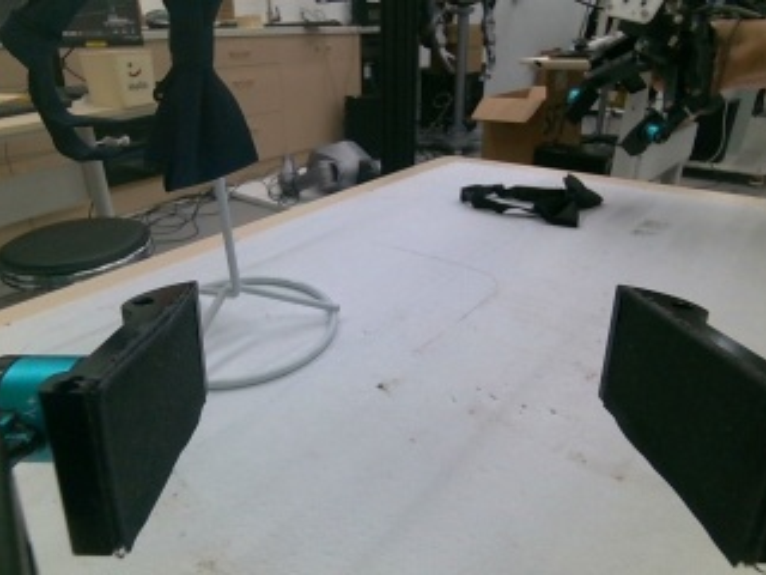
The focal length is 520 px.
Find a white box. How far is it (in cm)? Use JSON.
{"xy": [118, 68], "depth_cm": 141.6}
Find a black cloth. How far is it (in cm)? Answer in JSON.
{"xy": [202, 149], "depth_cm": 22.8}
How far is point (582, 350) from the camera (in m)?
0.309
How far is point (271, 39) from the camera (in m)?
2.961
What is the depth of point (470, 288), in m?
0.388
